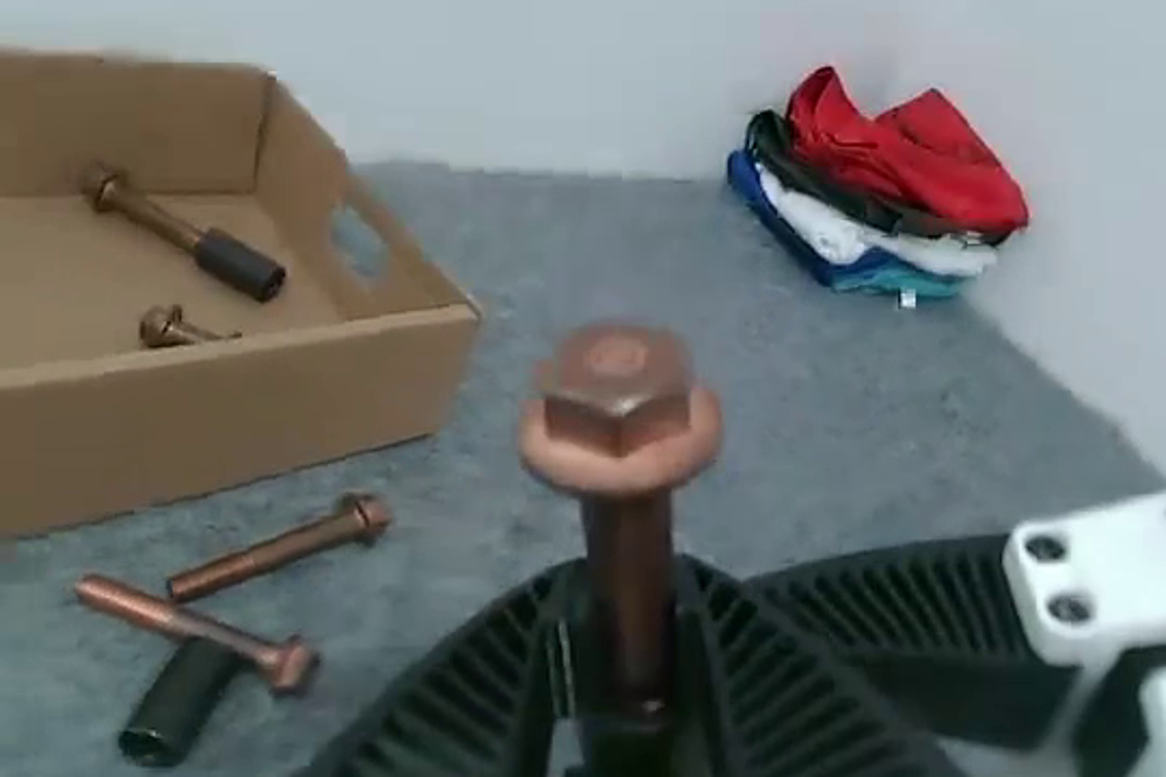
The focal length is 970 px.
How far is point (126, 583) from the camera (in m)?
0.305
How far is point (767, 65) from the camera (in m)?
0.694
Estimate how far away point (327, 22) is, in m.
0.490
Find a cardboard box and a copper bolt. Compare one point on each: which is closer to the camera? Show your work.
Cardboard box: at (348, 365), depth ~ 34.8 cm
Copper bolt: at (286, 663), depth ~ 29.9 cm
Depths: 29.9 < 34.8
Closer: copper bolt
